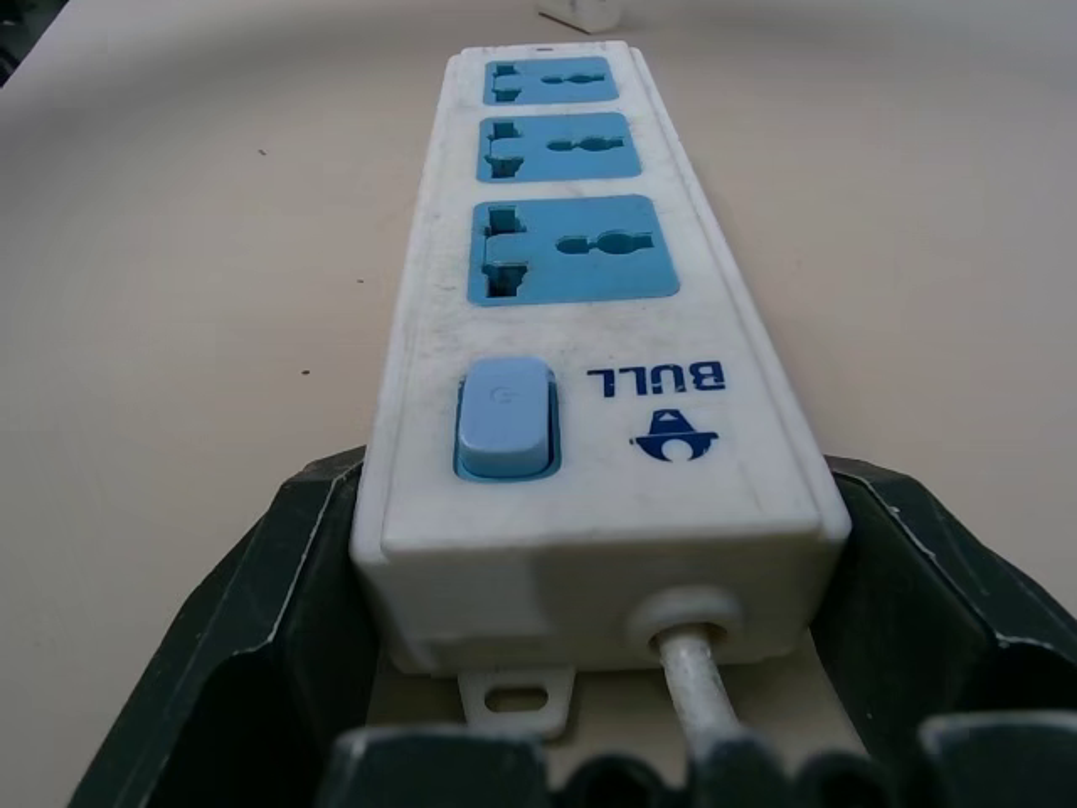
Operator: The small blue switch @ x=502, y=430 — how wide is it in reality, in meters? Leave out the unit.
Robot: 0.011
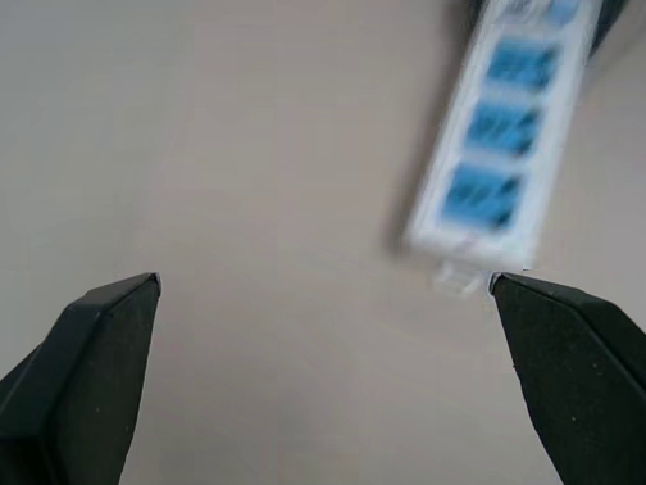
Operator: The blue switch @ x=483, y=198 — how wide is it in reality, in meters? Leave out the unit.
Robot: 0.032
